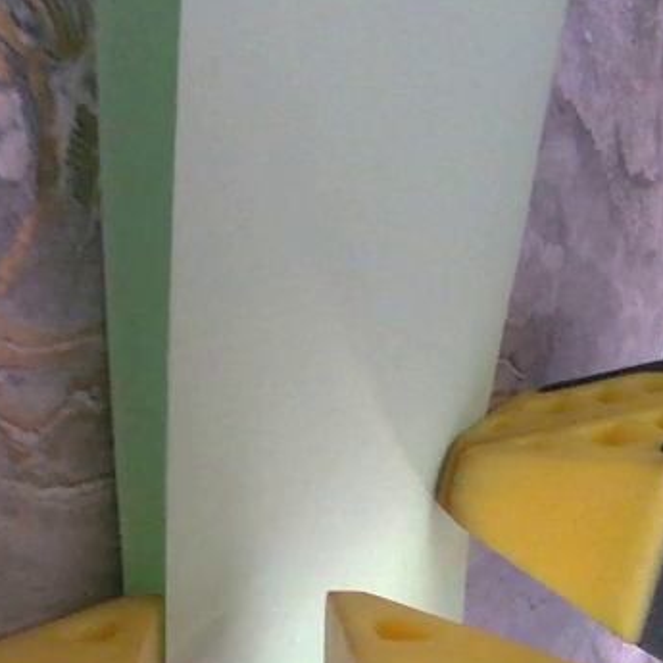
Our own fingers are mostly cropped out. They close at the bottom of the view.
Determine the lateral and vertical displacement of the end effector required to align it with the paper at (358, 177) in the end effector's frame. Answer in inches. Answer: right by 0.6 and up by 1.9
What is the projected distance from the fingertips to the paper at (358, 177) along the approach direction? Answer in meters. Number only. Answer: 0.036
